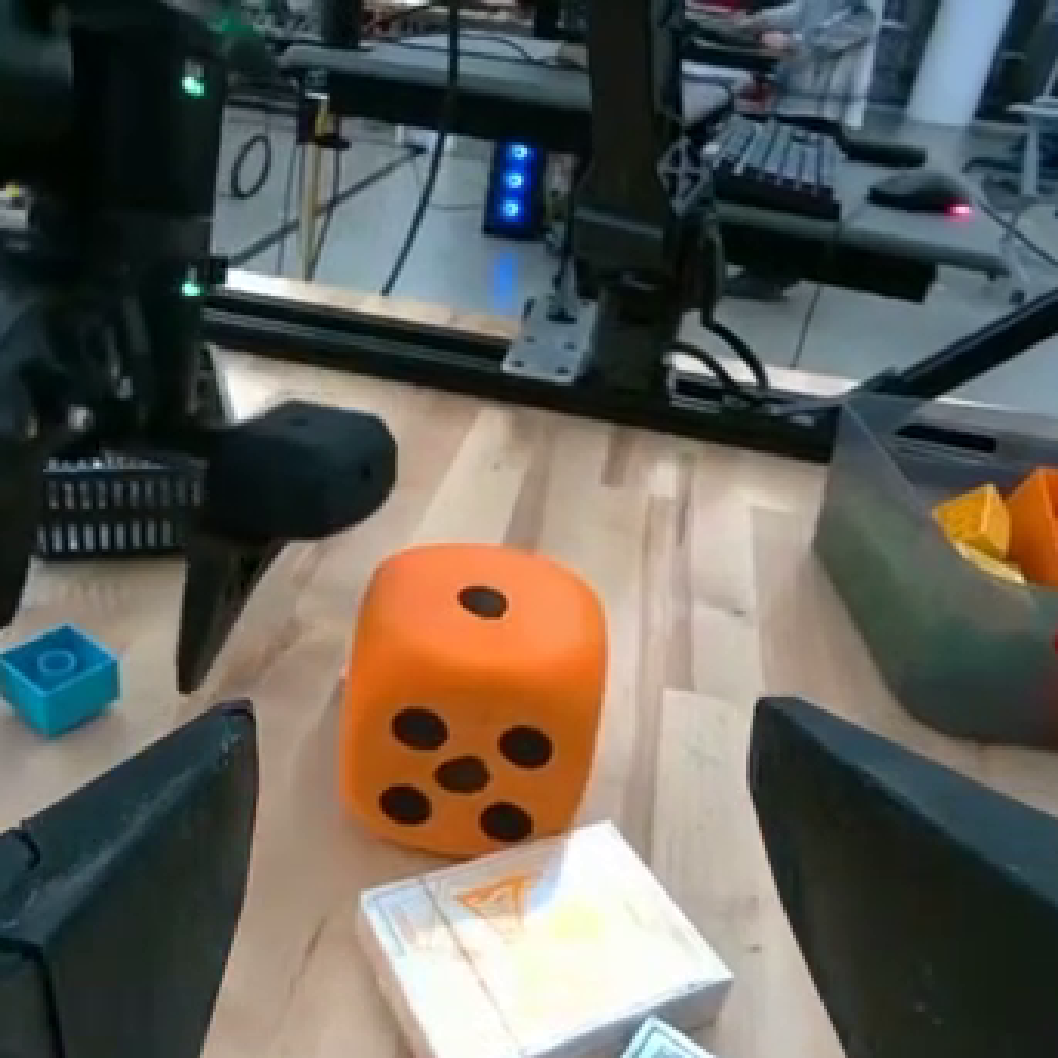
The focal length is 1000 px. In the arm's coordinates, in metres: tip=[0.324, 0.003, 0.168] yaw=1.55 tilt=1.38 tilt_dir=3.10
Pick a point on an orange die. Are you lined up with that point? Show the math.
Orange die: at (479, 643)
Going straight down, the gripper lands: below the image
Offset right in the image: about 0.019 m
Offset up in the image: about 0.165 m
Image right, in the arm's axes = (cos(yaw), sin(yaw)) = (cos(1.55), sin(1.55)) = (0.021, 1.000)
Image up, in the arm's axes = (-sin(yaw), cos(yaw)) = (-1.000, 0.021)
Move = offset right * image right + offset up * image up = 0.019 * (0.021, 1.000) + 0.165 * (-1.000, 0.021) = (-0.165, 0.022) m
Goal = tip + move = (0.324, 0.003) + (-0.165, 0.022) = (0.159, 0.025) m
Distance to move = sqrt((-0.165)^2 + 0.022^2) = 0.166 m
Lined up (within 0.02 m)? 0.166 >= 0.02, so no
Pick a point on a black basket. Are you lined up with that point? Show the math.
Black basket: at (121, 504)
Going straight down, the gripper lands: below the image
Offset right in the image: about -0.131 m
Offset up in the image: about 0.312 m
Image right, in the arm's axes = (cos(yaw), sin(yaw)) = (cos(1.55), sin(1.55)) = (0.021, 1.000)
Image up, in the arm's axes = (-sin(yaw), cos(yaw)) = (-1.000, 0.021)
Move = offset right * image right + offset up * image up = -0.131 * (0.021, 1.000) + 0.312 * (-1.000, 0.021) = (-0.315, -0.124) m
Goal = tip + move = (0.324, 0.003) + (-0.315, -0.124) = (0.009, -0.121) m
Distance to move = sqrt((-0.315)^2 + (-0.124)^2) = 0.339 m
Lined up (within 0.02 m)? 0.339 >= 0.02, so no
